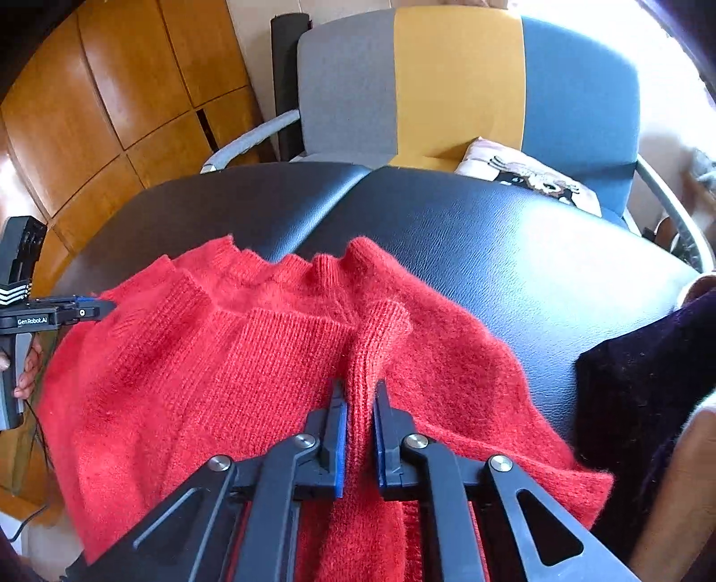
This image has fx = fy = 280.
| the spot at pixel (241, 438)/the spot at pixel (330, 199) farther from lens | spot at pixel (330, 199) |
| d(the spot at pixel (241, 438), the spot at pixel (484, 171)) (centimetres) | 67.3 |
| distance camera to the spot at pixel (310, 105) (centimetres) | 75.8 |
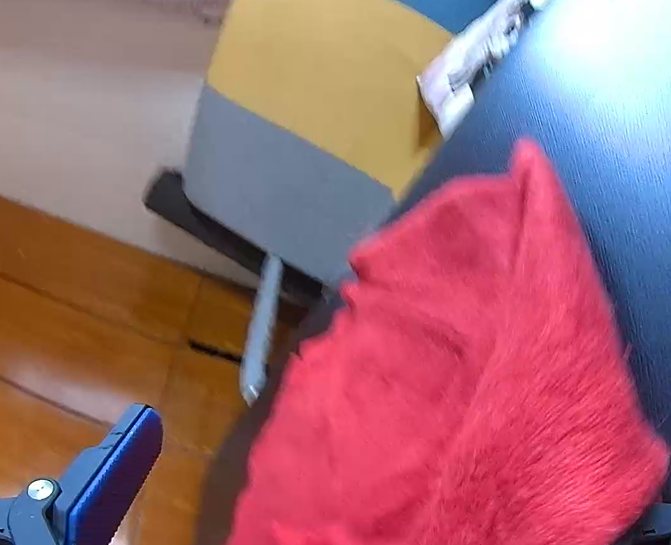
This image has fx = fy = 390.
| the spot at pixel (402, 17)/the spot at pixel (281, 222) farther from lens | spot at pixel (281, 222) |
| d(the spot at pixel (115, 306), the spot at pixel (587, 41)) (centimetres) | 147.1 |
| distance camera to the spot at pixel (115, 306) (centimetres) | 125.4 |
